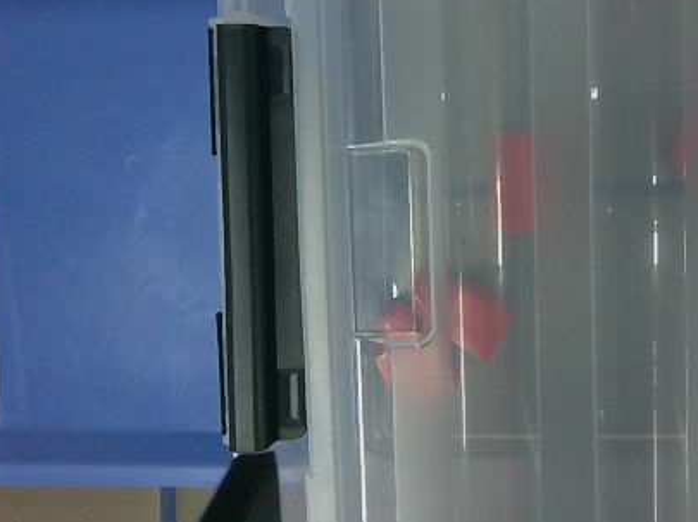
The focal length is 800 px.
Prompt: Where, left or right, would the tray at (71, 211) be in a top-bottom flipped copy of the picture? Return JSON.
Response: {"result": "left"}

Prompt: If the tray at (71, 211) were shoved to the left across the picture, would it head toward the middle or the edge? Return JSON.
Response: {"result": "the edge"}

